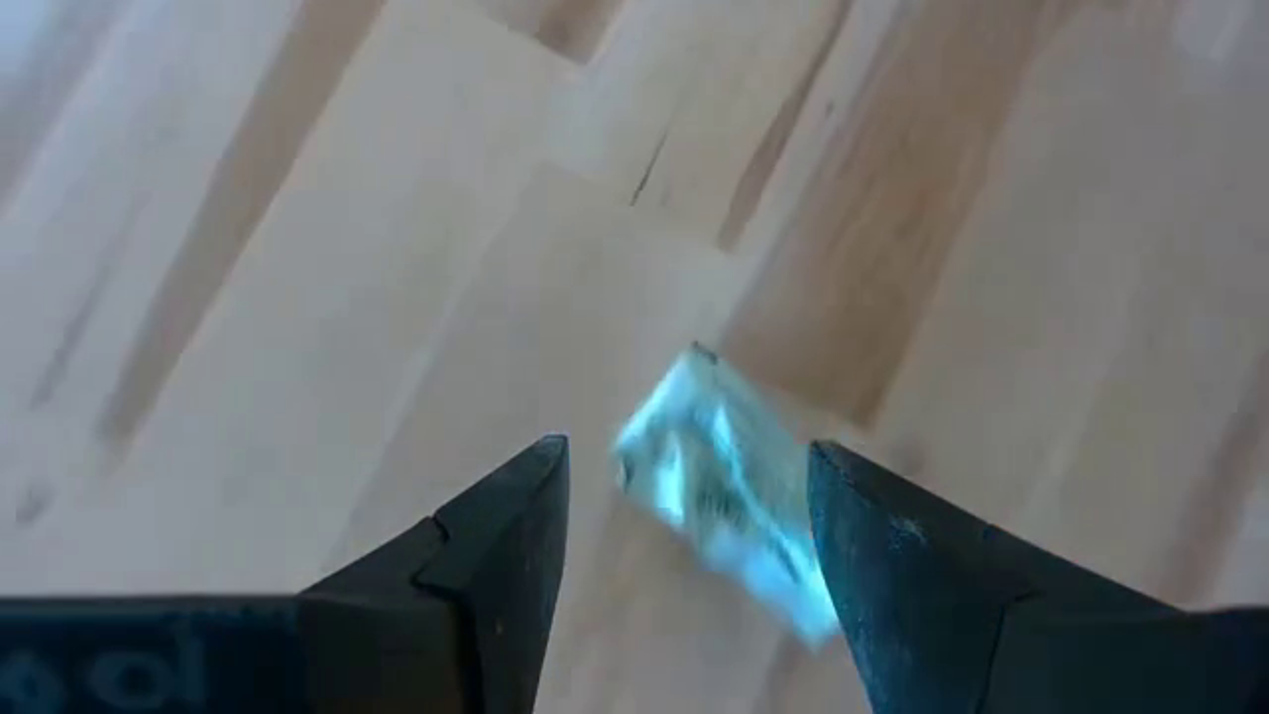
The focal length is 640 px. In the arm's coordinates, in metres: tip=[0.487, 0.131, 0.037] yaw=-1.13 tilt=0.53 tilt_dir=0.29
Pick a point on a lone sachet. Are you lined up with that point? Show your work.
Lone sachet: pixel (724, 492)
Spot straight below the gripper: (679, 474)
Error right in the picture: about 0.010 m
Error up in the picture: about -0.004 m
Picture right, in the arm's axes = (cos(yaw), sin(yaw)) = (cos(-1.13), sin(-1.13)) = (0.427, -0.904)
Picture up, in the arm's axes = (-sin(yaw), cos(yaw)) = (0.904, 0.427)
Move = error right * picture right + error up * picture up = 0.010 * (0.427, -0.904) + (-0.004) * (0.904, 0.427) = (0.001, -0.011) m
Goal = tip + move = (0.487, 0.131) + (0.001, -0.011) = (0.488, 0.120) m
Length of the move = sqrt(0.001^2 + (-0.011)^2) = 0.011 m
Lined up (within 0.02 m)? 0.011 < 0.02, so yes
